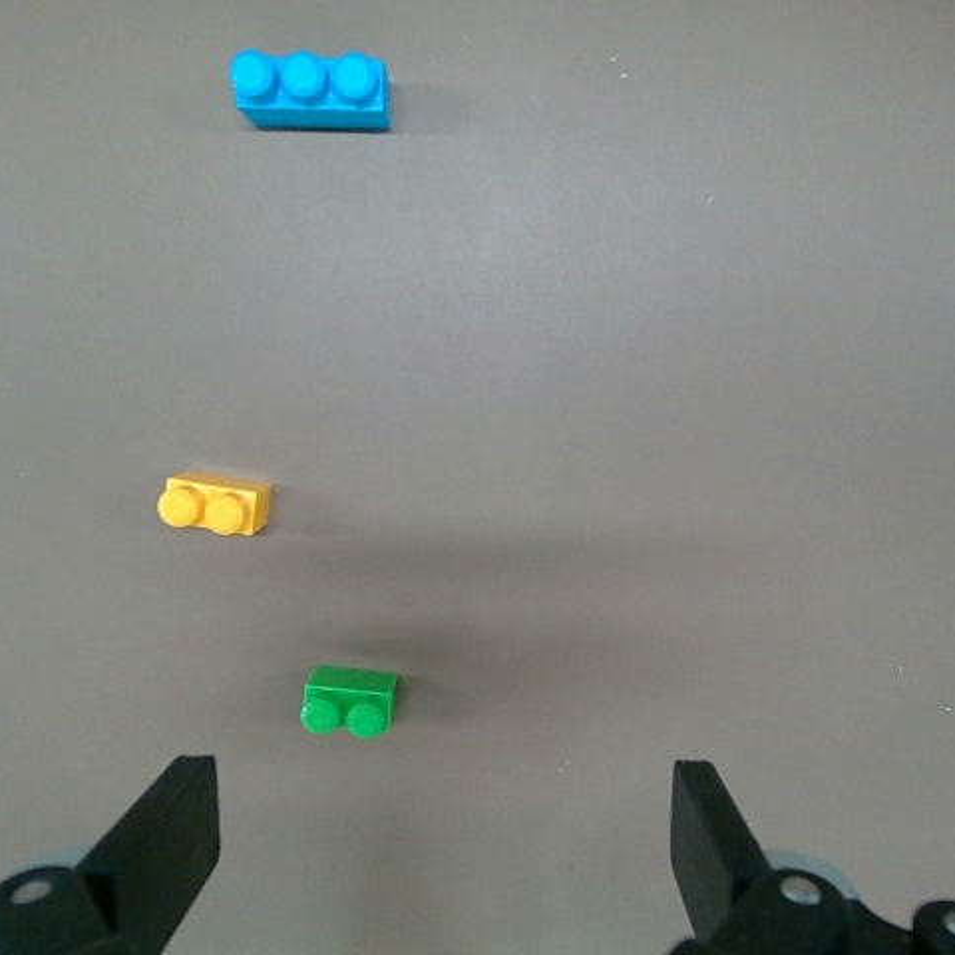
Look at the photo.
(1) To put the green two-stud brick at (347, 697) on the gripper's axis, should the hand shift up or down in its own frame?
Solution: down
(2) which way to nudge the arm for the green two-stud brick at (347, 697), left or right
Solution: left
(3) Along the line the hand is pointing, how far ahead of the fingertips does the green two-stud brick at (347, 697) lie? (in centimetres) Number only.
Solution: 37.4
